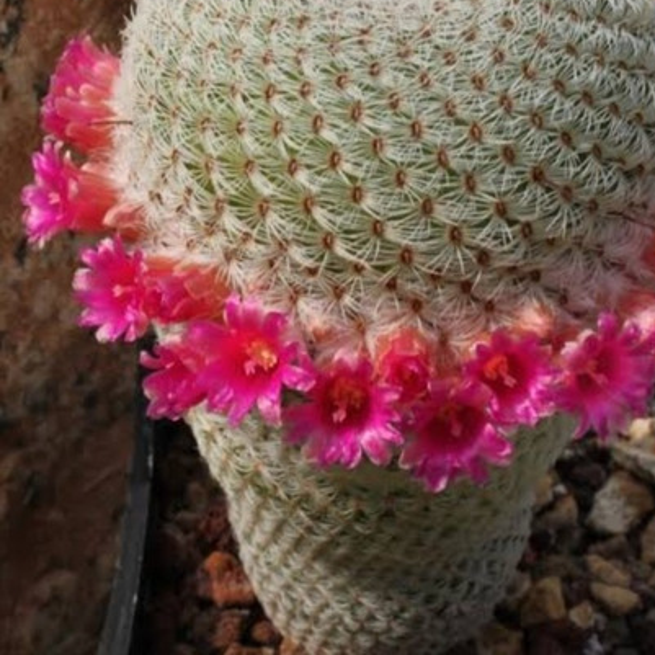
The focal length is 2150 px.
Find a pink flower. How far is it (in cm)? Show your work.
Pixel: (141, 291)
Endpoints: (74, 288), (226, 294)
Apparent span = sqrt((226 - 74)^2 + (294 - 288)^2) = 152 px
Actual span ≈ 1.8 cm
Depth = focal length * actual span / apparent span = 2150 * 1.8 / 152 = 25.5 cm
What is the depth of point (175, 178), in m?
0.253
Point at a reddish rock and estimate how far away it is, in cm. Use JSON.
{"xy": [227, 580], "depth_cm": 32.4}
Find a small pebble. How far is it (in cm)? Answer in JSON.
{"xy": [649, 466], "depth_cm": 34.3}
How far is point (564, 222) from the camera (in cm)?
25.0
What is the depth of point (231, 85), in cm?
24.9
